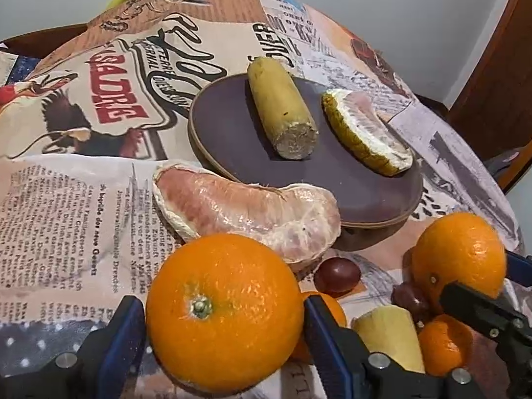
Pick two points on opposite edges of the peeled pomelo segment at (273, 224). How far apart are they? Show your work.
True size ≈ 9.7 cm
Opposite edges: (156, 206), (339, 234)
Apparent size = √((339 - 156)² + (234 - 206)²) = 185 px
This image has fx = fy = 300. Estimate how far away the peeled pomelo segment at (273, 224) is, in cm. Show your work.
Distance from the camera = focal length × true size / apparent size = 300 × 9.7 / 185 = 15.7 cm
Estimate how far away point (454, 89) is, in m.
1.60
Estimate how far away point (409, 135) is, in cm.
27.5
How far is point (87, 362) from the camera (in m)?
0.07
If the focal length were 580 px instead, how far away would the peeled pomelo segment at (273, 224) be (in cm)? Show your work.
Distance from the camera = focal length × true size / apparent size = 580 × 9.7 / 185 = 30.4 cm
